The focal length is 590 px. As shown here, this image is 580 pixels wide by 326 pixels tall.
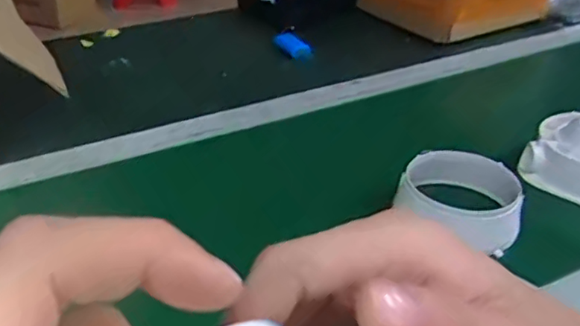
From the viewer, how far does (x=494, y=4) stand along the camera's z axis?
113.3 cm

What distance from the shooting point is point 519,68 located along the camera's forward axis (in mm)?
1121

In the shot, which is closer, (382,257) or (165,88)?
(382,257)

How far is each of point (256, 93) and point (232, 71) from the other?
0.192ft

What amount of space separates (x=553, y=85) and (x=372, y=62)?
0.35 m

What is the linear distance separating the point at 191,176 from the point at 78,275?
3.268ft

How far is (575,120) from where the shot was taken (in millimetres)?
732

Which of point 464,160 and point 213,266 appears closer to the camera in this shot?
point 213,266

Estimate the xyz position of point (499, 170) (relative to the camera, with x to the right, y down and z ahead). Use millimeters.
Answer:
(220, 8, 656)

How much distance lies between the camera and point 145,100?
105.5 cm

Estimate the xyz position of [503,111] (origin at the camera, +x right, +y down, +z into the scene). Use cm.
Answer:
(38.8, -9.5, 113.9)

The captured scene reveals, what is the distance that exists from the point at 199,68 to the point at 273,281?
0.87 meters

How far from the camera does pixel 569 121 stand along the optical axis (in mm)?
739

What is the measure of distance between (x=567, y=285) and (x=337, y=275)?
49.2cm

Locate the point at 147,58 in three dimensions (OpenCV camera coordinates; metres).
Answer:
(-0.255, -0.187, 1.031)

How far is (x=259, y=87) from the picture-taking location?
96.7 centimetres

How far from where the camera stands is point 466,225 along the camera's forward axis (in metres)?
0.61

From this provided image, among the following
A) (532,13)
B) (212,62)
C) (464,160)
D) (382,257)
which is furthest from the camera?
(532,13)

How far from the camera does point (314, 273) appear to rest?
6.73 inches

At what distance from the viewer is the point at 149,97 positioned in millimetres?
1051

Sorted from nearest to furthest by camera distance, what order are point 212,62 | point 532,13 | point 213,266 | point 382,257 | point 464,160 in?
1. point 213,266
2. point 382,257
3. point 464,160
4. point 212,62
5. point 532,13

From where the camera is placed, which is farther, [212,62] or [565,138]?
[212,62]

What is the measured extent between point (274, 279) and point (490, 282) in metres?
0.07
